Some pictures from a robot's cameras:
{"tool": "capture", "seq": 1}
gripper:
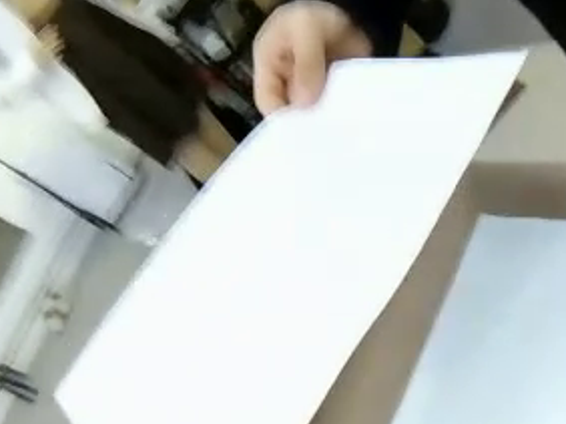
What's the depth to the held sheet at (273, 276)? 0.41 meters
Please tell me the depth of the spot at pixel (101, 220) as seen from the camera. 4.07 meters
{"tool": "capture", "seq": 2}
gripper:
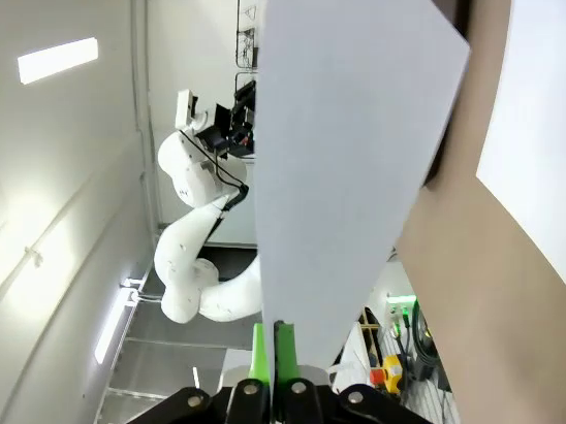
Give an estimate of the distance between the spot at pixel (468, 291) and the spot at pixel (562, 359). 0.21 meters
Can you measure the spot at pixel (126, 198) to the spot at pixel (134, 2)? 2.16 meters
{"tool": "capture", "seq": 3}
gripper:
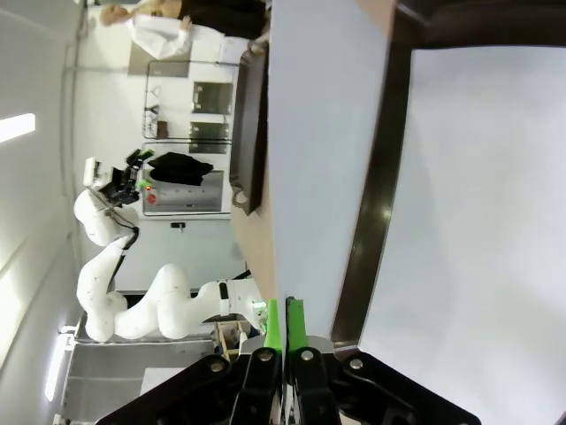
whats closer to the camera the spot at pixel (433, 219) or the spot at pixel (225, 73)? The spot at pixel (433, 219)
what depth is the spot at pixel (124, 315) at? 0.94 meters
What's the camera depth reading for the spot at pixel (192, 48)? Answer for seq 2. 3.76 meters
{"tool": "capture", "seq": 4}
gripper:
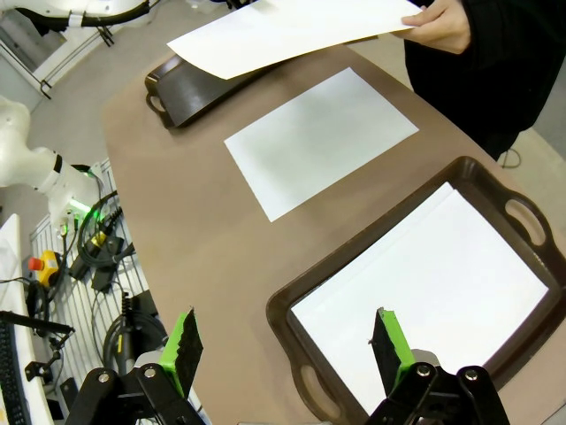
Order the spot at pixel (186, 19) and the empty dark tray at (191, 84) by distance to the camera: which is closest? The empty dark tray at (191, 84)
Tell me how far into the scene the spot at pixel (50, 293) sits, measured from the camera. 0.74 meters
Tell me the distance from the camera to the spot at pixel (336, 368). 0.38 meters
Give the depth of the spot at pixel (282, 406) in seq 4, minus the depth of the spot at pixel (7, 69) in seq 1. -1.67 meters
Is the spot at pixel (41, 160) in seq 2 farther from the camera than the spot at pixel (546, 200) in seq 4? Yes
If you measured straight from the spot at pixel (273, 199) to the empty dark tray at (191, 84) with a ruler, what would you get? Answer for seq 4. 0.41 meters
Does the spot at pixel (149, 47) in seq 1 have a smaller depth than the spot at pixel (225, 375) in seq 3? No
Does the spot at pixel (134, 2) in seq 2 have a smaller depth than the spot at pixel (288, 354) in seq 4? No
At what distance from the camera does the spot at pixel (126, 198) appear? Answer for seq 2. 3.75 meters
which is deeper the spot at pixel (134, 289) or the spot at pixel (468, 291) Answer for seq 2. The spot at pixel (134, 289)
